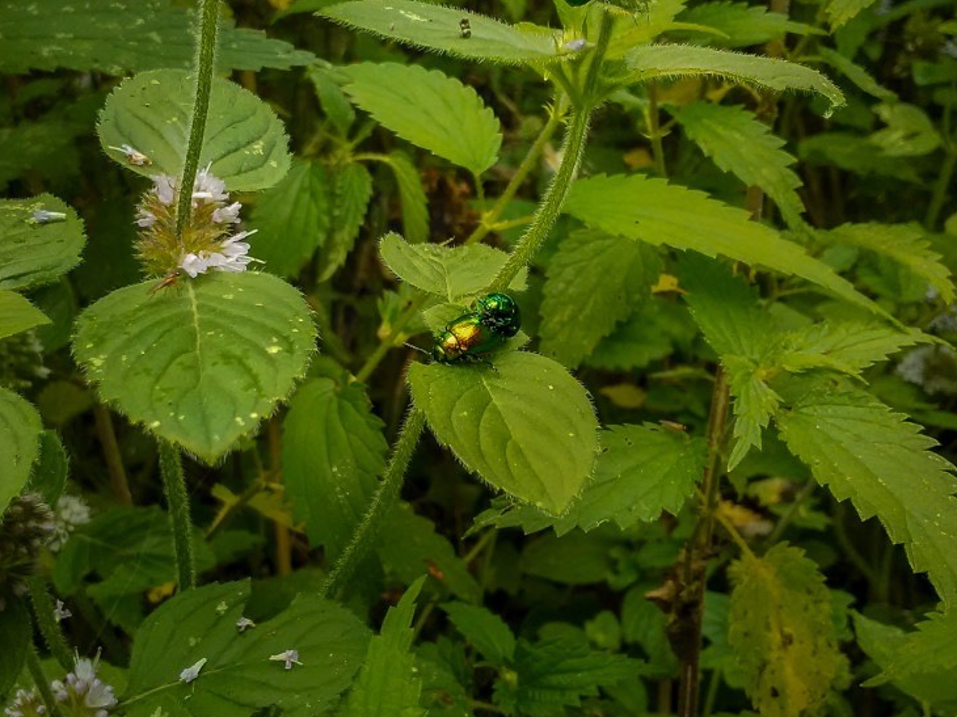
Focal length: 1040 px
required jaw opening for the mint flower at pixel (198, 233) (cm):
1.3
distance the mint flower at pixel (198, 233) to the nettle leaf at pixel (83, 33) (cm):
6.1
